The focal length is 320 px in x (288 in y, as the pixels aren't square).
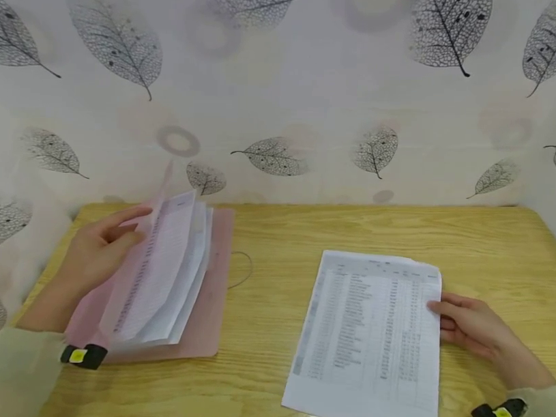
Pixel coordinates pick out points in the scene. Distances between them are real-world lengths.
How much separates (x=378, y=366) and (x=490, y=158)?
0.460m

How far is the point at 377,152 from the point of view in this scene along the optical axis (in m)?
0.586

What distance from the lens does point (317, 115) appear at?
524mm

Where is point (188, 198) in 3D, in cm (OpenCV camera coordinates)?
(-16.3, -2.0, 60.1)

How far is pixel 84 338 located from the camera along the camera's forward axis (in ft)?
1.623

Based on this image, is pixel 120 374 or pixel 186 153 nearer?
pixel 120 374

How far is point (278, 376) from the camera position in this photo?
0.464 meters

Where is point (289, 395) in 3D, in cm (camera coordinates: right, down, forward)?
(1.7, 29.3, 44.3)

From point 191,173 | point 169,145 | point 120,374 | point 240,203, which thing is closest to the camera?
point 120,374

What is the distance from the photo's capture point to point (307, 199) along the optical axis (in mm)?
697

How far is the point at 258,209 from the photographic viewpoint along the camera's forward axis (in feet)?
2.271

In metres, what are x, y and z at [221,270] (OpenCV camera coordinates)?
(-0.097, 0.119, 0.560)

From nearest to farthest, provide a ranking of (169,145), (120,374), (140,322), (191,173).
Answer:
(140,322) → (120,374) → (169,145) → (191,173)

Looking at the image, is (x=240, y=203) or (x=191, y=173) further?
(x=240, y=203)

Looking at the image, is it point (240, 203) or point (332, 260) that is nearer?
point (332, 260)

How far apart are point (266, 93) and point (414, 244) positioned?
41.3cm

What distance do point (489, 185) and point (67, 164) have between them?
2.723 feet

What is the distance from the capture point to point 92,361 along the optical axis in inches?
15.41

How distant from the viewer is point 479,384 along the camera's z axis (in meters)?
0.437

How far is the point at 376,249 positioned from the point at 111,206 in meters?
0.577

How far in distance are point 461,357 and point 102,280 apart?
1.717ft

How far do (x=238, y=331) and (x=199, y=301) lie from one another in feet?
0.273

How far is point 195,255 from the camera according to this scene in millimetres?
544
